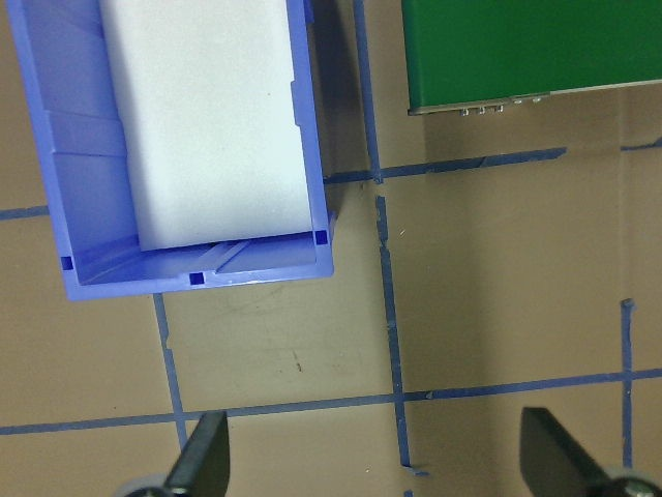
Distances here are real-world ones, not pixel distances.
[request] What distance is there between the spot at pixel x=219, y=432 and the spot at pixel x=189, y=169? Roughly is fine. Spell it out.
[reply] three hundred fifty-nine millimetres
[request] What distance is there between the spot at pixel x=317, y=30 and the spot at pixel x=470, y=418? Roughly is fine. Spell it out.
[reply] four hundred twenty-eight millimetres
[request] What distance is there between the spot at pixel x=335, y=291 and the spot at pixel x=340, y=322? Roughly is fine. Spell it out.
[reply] thirty-four millimetres
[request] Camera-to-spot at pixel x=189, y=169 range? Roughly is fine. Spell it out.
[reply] four hundred fifty millimetres
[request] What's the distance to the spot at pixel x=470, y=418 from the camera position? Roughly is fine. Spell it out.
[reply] five hundred eighteen millimetres
